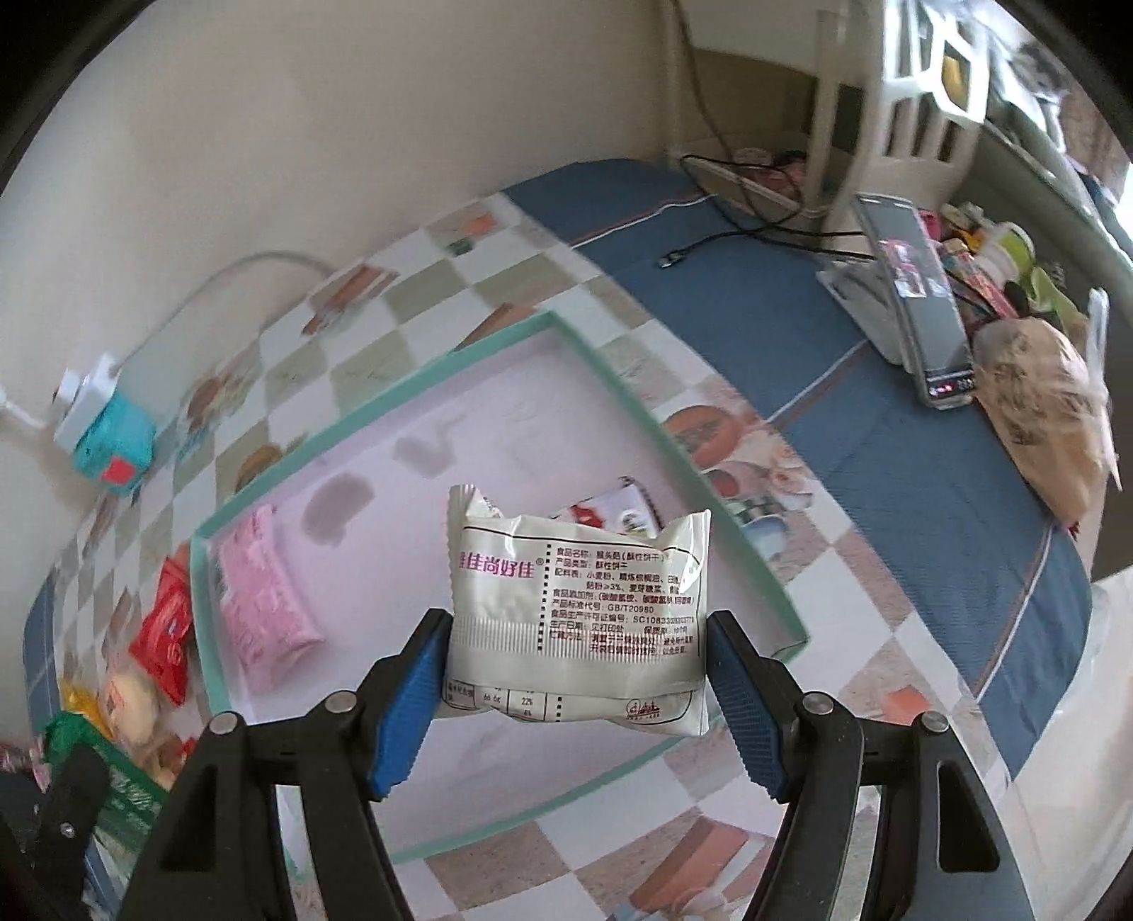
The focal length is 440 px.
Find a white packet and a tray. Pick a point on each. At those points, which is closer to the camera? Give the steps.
White packet: pixel (578, 617), depth ≈ 10.2 cm
Tray: pixel (632, 408), depth ≈ 22.4 cm
Depths: 10.2 < 22.4
Closer to the camera: white packet
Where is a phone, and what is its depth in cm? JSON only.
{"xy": [914, 298], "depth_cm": 21.1}
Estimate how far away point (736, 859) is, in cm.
14.2
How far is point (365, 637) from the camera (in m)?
0.21
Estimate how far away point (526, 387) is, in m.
0.26
